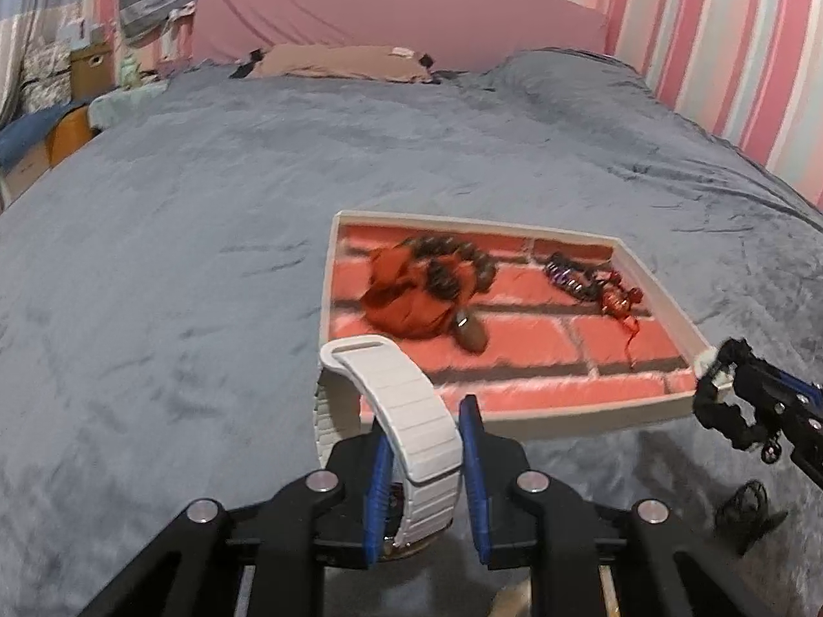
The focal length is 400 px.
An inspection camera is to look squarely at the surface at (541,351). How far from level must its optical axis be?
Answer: 89°
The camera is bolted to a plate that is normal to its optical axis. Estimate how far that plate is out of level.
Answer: 50°
